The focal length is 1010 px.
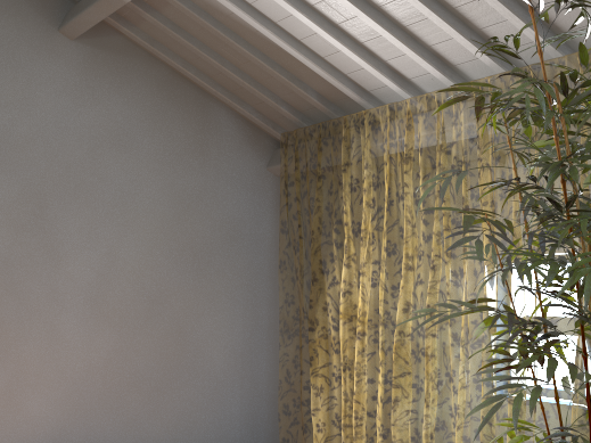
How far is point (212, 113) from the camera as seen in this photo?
26.3ft

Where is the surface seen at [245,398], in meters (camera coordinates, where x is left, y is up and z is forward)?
(0.40, -1.41, 8.02)

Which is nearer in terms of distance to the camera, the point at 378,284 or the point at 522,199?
the point at 522,199

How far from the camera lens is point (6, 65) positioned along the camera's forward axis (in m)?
7.19

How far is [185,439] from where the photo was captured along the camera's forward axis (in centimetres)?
773

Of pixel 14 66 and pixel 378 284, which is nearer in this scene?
pixel 14 66

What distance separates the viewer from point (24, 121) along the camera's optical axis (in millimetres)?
7230

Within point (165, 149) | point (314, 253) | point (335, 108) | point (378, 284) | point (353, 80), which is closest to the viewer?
point (353, 80)

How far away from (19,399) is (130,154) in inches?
78.7

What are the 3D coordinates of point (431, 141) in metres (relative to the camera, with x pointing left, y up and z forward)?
(-2.05, 1.21, 15.55)

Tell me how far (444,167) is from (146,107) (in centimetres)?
1574

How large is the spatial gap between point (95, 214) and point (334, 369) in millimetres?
9361

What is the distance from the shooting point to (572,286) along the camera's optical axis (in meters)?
3.48

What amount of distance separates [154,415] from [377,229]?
32.5ft

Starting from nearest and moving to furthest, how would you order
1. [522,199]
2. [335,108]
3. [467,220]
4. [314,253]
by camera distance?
[467,220] < [522,199] < [335,108] < [314,253]

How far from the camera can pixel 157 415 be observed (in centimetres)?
762

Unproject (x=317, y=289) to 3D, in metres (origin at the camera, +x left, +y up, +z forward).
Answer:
(-0.54, -1.73, 25.51)

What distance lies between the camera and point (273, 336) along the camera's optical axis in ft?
26.9

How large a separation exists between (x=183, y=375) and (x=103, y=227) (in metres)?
1.31

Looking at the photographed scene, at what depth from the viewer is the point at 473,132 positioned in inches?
581

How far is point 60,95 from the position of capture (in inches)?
291

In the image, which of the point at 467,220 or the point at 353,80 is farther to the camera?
the point at 353,80

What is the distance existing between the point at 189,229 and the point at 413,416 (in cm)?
877
